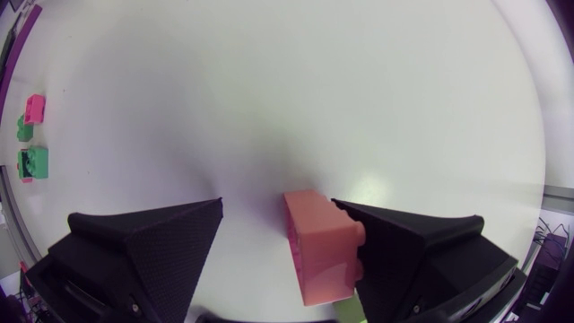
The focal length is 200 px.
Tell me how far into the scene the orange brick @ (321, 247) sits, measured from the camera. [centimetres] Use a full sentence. The orange brick @ (321, 247) is at a depth of 6.8 centimetres.
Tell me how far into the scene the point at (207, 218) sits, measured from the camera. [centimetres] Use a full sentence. The point at (207, 218) is at a depth of 9.3 centimetres.
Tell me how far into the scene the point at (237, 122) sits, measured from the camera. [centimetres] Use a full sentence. The point at (237, 122) is at a depth of 11.8 centimetres.
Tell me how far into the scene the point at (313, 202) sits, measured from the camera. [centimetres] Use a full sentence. The point at (313, 202) is at a depth of 9.9 centimetres.
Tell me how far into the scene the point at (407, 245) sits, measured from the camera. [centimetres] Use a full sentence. The point at (407, 245) is at a depth of 5.0 centimetres.
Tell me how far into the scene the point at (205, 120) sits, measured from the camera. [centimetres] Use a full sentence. The point at (205, 120) is at a depth of 11.7 centimetres.
